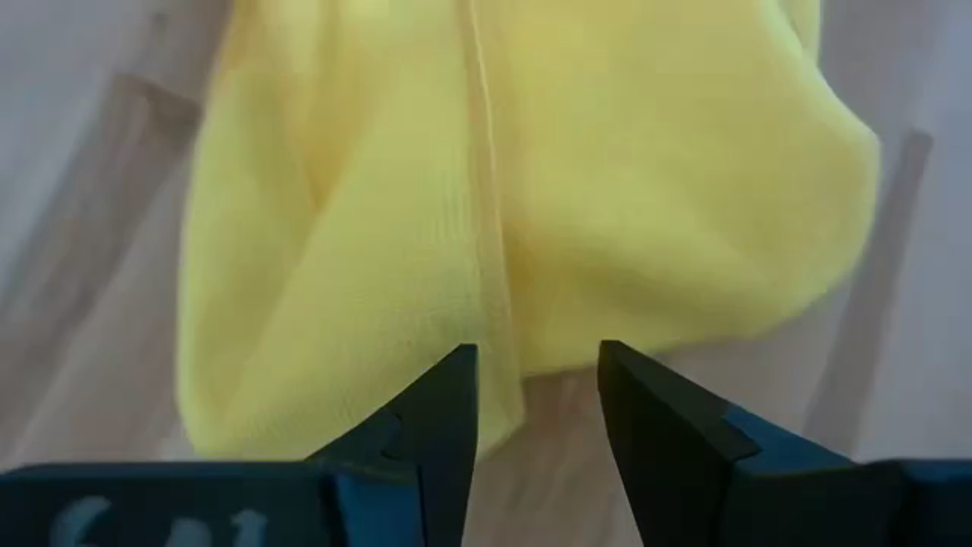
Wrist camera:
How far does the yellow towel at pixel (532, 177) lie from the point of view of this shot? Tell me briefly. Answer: Approximately 12.4 centimeters.
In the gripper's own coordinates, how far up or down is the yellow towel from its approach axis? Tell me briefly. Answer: Around 3.7 centimeters up, I think.
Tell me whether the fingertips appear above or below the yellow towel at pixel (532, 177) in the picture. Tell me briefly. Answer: The fingertips appear below the yellow towel at pixel (532, 177) in the picture.
